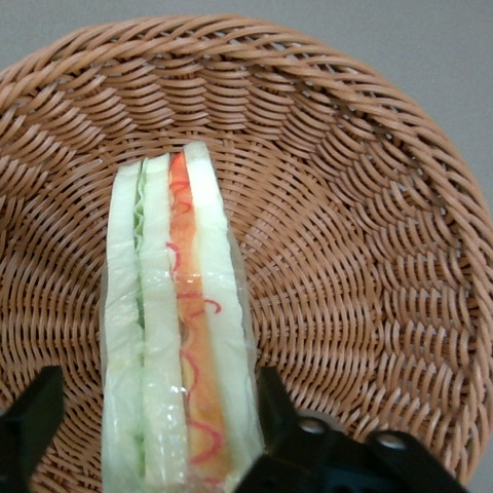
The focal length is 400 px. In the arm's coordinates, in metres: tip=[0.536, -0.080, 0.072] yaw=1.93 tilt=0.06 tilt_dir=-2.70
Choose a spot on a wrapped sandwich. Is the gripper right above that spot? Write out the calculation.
Wrapped sandwich: at (175, 339)
Going straight down, the gripper lands at: (163, 379)
Offset right in the picture: about 0.007 m
Offset up in the picture: about 0.026 m
Picture right, in the arm's axes = (cos(yaw), sin(yaw)) = (cos(1.93), sin(1.93)) = (-0.352, 0.936)
Picture up, in the arm's axes = (-sin(yaw), cos(yaw)) = (-0.936, -0.352)
Move = offset right * picture right + offset up * picture up = 0.007 * (-0.352, 0.936) + 0.026 * (-0.936, -0.352) = (-0.027, -0.003) m
New position = tip + move = (0.536, -0.080) + (-0.027, -0.003) = (0.509, -0.083) m
Length of the move = sqrt((-0.027)^2 + (-0.003)^2) = 0.027 m
Lined up (within 0.02 m)? 0.027 >= 0.02, so no
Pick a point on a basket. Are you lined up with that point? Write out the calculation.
Basket: at (353, 205)
Going straight down, the gripper lands at: (163, 379)
Offset right in the picture: about 0.098 m
Offset up in the picture: about 0.070 m
Picture right, in the arm's axes = (cos(yaw), sin(yaw)) = (cos(1.93), sin(1.93)) = (-0.352, 0.936)
Picture up, in the arm's axes = (-sin(yaw), cos(yaw)) = (-0.936, -0.352)
Move = offset right * picture right + offset up * picture up = 0.098 * (-0.352, 0.936) + 0.070 * (-0.936, -0.352) = (-0.100, 0.067) m
New position = tip + move = (0.536, -0.080) + (-0.100, 0.067) = (0.436, -0.013) m
Length of the move = sqrt((-0.100)^2 + 0.067^2) = 0.120 m
Lined up (within 0.02 m)? 0.120 >= 0.02, so no
